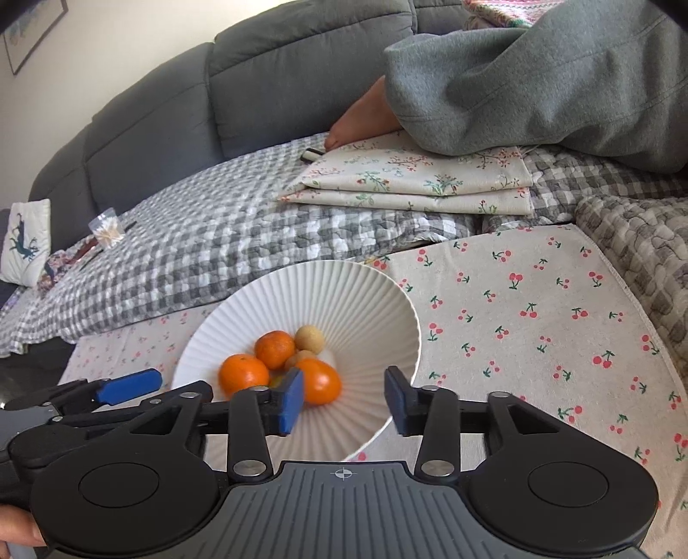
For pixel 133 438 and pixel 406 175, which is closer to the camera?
pixel 133 438

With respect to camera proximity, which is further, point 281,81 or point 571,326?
point 281,81

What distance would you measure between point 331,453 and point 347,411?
4.0 centimetres

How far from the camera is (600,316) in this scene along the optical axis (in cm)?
19.6

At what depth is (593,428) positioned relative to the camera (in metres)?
0.152

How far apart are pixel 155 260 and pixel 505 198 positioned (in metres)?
0.485

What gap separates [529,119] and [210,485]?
0.410 m

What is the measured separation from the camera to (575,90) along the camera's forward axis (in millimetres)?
233

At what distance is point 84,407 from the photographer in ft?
0.532

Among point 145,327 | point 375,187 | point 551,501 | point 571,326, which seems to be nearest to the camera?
point 551,501

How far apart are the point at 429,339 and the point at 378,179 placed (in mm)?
196

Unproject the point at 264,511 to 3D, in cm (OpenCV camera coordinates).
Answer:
(-1.4, 3.7, 4.5)

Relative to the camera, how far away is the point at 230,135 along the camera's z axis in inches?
30.28

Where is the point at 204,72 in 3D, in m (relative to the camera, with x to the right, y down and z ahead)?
(-0.428, -0.684, 0.727)

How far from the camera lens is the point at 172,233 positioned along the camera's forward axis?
18.31 inches

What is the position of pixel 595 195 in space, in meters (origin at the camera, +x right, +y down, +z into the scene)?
(0.290, -0.118, 0.273)

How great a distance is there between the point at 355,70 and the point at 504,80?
48.2cm

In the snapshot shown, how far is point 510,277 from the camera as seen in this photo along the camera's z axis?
0.266m

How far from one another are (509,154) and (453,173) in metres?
0.079

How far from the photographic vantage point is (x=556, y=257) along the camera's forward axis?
253mm

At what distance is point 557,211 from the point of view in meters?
0.296

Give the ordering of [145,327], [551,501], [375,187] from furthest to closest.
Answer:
[145,327] → [375,187] → [551,501]

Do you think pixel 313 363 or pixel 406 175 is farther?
pixel 406 175
